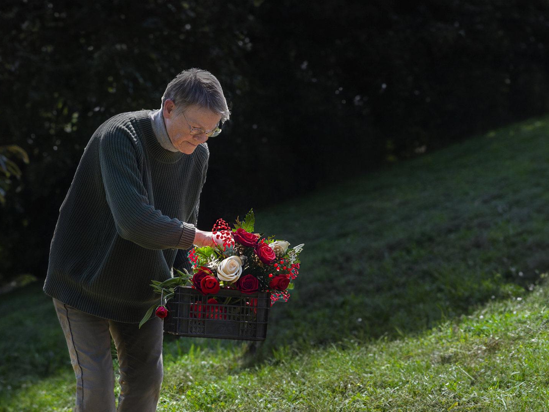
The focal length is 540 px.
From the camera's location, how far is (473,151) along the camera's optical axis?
491 inches

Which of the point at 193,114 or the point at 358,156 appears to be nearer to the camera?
the point at 193,114

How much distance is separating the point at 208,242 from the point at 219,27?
21.4ft

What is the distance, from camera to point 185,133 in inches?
87.3

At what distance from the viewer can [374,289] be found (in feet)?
19.3

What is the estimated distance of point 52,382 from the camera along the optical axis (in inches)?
201

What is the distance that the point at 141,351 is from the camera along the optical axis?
8.46 ft

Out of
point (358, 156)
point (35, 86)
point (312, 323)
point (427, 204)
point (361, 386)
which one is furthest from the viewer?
point (358, 156)

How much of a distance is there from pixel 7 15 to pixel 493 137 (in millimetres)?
10692

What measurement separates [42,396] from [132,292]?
115 inches

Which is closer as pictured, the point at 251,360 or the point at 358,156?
the point at 251,360

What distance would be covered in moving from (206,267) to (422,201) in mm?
7483

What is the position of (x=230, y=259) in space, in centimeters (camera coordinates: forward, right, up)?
(224, -18, -22)

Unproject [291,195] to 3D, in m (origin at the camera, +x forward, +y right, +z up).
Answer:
(12.65, 0.39, 0.24)

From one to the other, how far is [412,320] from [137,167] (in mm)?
3216

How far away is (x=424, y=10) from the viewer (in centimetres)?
1395

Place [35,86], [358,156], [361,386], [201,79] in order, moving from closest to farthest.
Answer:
[201,79]
[361,386]
[35,86]
[358,156]

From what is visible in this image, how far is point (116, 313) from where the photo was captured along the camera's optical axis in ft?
7.90

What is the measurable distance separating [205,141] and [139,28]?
215 inches

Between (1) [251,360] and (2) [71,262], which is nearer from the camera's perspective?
(2) [71,262]

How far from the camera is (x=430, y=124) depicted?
1472 cm

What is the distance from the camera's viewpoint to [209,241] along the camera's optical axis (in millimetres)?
2264

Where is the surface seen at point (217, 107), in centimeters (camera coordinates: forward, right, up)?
(213, -22, 38)
